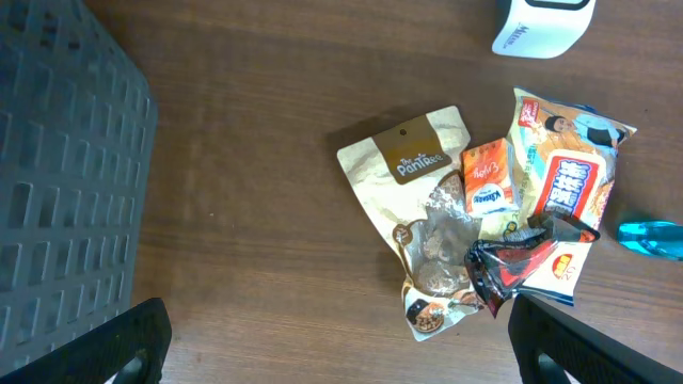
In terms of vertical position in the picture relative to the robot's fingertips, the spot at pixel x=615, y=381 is further down.
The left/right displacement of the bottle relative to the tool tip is 33 centimeters right.
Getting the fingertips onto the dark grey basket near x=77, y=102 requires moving 19 centimeters left, 2 centimeters up and 18 centimeters forward.
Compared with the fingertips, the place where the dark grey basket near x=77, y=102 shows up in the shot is higher.
